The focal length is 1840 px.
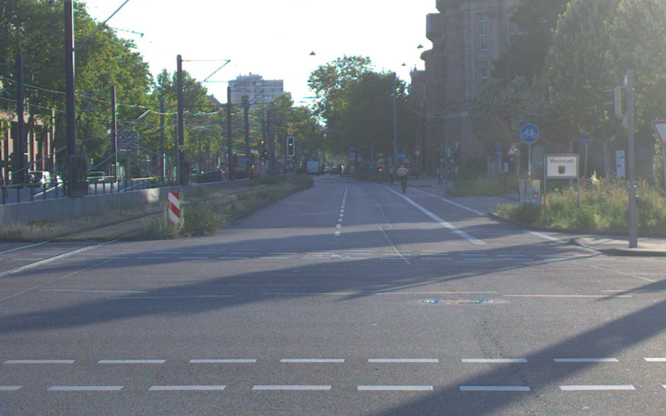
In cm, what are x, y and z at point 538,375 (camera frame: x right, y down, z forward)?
(152, 123, 1353)

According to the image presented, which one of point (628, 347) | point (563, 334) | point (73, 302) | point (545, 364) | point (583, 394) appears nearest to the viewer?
point (583, 394)

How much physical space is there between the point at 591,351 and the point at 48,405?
5090 millimetres

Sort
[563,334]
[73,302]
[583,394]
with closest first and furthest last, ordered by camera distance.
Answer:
[583,394] < [563,334] < [73,302]

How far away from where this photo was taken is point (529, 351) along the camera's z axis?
15.2 meters

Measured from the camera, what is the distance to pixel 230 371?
13832 mm

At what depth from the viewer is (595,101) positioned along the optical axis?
63601mm

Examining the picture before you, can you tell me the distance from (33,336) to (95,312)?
2.75 m

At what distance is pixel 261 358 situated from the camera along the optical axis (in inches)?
579

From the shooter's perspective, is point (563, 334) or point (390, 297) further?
point (390, 297)

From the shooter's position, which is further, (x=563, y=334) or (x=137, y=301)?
(x=137, y=301)

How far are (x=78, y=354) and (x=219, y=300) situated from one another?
572cm

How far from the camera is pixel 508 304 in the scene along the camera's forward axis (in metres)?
20.3

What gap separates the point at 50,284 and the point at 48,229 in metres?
17.1

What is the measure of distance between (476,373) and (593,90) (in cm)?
5119

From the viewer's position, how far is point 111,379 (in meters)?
13.4

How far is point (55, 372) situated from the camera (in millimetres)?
13794

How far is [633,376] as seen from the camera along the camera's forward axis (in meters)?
13.4

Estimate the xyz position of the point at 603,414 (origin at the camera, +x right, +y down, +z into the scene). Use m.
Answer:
(1.70, 1.29, 11.52)

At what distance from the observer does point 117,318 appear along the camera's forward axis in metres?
18.7

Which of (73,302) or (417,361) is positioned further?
(73,302)

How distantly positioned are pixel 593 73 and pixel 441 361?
50.1 meters

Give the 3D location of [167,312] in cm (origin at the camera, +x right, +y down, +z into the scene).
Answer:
(-174, 110, 1943)
